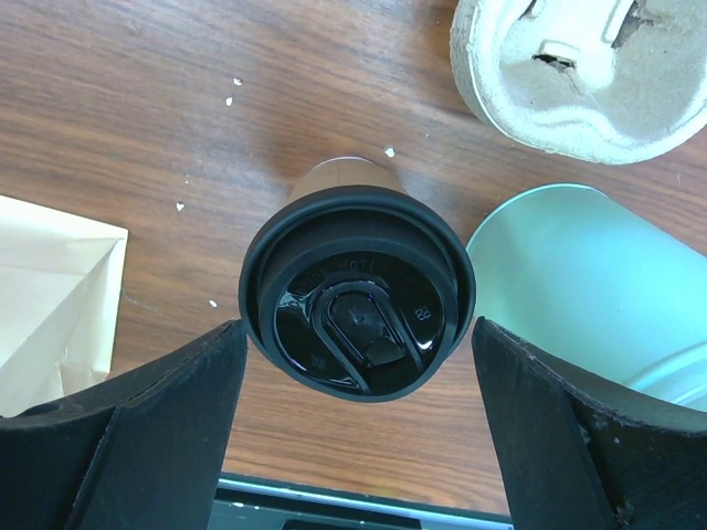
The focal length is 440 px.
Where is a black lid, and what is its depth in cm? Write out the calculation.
Pixel: (357, 300)
Edge pixels: (267, 222), (446, 356)
Size in pixels = sqrt((446 - 267)^2 + (356 - 222)^2) = 224 px
Actual size ≈ 7.1 cm
Depth = focal length * actual size / size in pixels = 440 * 7.1 / 224 = 13.9 cm
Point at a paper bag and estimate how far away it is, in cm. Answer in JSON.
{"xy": [62, 258], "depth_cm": 21.0}
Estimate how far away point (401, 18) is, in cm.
19.9
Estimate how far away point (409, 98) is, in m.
0.22
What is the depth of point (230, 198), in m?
0.23
